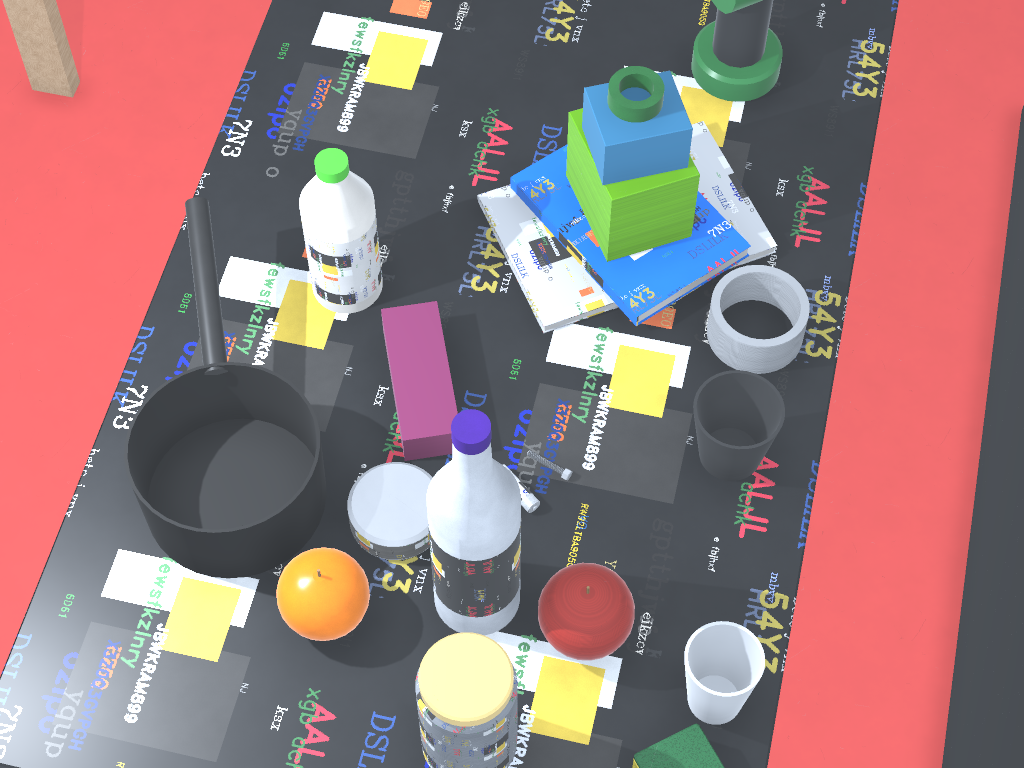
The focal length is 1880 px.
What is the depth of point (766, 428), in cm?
171.0
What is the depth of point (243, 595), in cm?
166.3
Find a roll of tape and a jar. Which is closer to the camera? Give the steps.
Roll of tape: pixel (767, 291), depth ≈ 180.9 cm
Jar: pixel (467, 703), depth ≈ 145.4 cm
Compare the depths: 145.4 < 180.9
Answer: jar
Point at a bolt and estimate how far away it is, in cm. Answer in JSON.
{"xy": [551, 465], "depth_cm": 172.3}
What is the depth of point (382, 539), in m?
1.653
